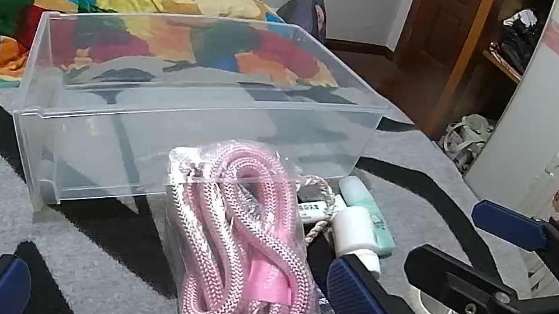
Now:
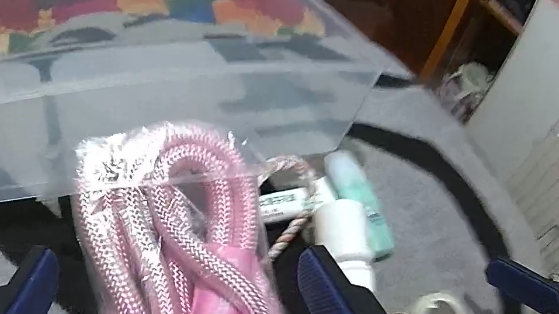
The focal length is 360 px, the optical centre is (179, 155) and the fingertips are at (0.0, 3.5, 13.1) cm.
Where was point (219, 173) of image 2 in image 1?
[270, 178]
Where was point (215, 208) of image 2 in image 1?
[267, 202]
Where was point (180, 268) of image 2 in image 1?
[243, 243]
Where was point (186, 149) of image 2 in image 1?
[246, 160]
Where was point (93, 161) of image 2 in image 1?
[180, 163]
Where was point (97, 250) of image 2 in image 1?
[184, 226]
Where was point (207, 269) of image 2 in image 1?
[264, 242]
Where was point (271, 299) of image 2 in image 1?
[307, 271]
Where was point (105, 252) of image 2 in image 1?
[189, 228]
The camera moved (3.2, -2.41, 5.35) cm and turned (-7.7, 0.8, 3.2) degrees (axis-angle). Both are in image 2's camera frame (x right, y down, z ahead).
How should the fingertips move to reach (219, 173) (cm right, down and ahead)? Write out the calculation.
Same point in image 1: (270, 178)
Lens distortion: small
Without the rotation = (270, 178) rotated by (7.7, -0.8, -3.2) degrees = (265, 125)
Shift in y = 125 - 173 = -48 px
Pixels from centre = 125 - 155 = -30 px
Depth = (focal length * move down - pixels from centre * move ahead) / shift = (360 * (-2.41) - (-30) * 5.35) / (-48) = (-867.6 - (-160.5)) / (-48) = -707.1 / (-48) = 14.7 cm
Right of the camera = (x - centre x) * depth / focal length = (219 - 179) * 14.7 / 360 = 1.6 cm
Down from the camera = (y - centre y) * depth / focal length = (173 - 155) * 14.7 / 360 = 0.7 cm
From the fingertips = (right, down, depth) - fingertips = (1.6, 0.7, 14.7) - (0.0, 3.5, 13.1) = (1.6, -2.8, 1.6) cm
Would closing now pinch that exact spot? no
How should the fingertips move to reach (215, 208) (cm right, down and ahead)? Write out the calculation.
Same point in image 1: (267, 202)
Lens distortion: small
Without the rotation = (267, 202) rotated by (7.7, -0.8, -3.2) degrees = (262, 149)
Shift in y = 149 - 208 = -59 px
Pixels from centre = 149 - 155 = -6 px
Depth = (focal length * move down - pixels from centre * move ahead) / shift = (360 * (-2.41) - (-6) * 5.35) / (-59) = (-867.6 - (-32.1)) / (-59) = -835.5 / (-59) = 14.2 cm
Right of the camera = (x - centre x) * depth / focal length = (215 - 179) * 14.2 / 360 = 1.4 cm
Down from the camera = (y - centre y) * depth / focal length = (208 - 155) * 14.2 / 360 = 2.1 cm
From the fingertips = (right, down, depth) - fingertips = (1.4, 2.1, 14.2) - (0.0, 3.5, 13.1) = (1.4, -1.4, 1.1) cm
Would closing now pinch that exact spot? maybe
